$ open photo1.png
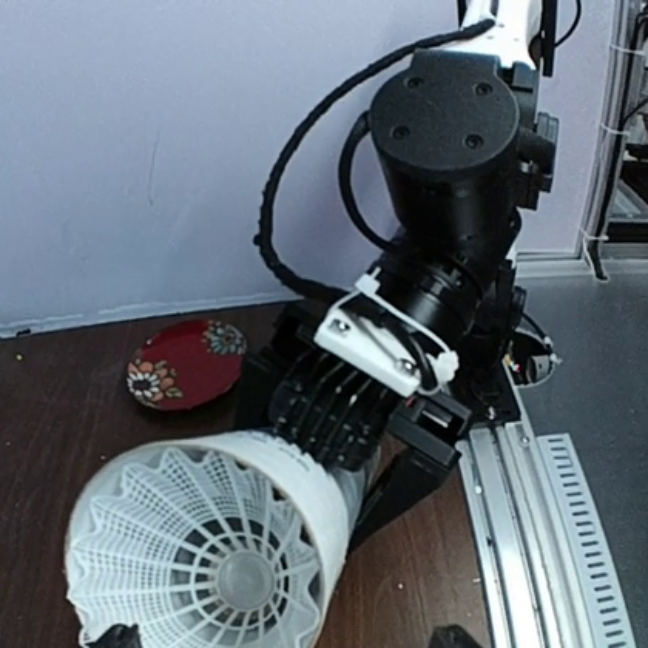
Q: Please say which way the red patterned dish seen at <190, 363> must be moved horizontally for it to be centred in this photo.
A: right
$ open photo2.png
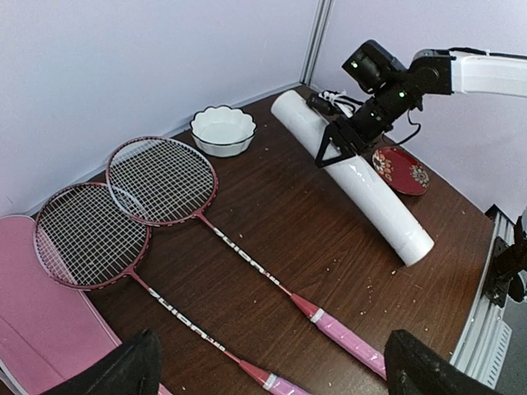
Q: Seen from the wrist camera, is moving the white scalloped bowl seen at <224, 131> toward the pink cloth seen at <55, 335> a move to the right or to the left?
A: left
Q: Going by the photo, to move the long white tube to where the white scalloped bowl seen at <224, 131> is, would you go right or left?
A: left
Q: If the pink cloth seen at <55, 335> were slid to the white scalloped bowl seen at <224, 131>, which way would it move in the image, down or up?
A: up
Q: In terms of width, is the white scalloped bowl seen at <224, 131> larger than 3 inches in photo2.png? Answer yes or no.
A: yes
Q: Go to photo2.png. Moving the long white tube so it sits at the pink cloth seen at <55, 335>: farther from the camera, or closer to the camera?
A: closer
